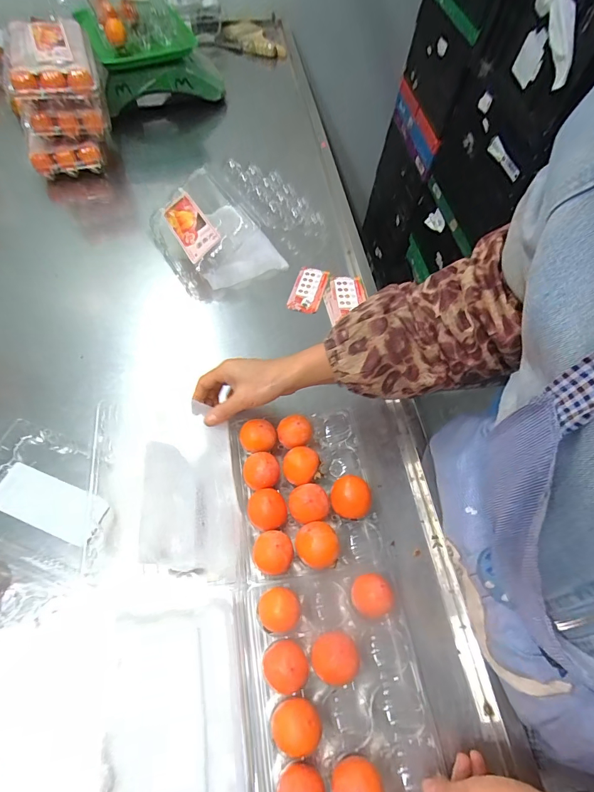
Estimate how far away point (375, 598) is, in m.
0.368
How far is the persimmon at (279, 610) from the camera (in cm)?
38.3
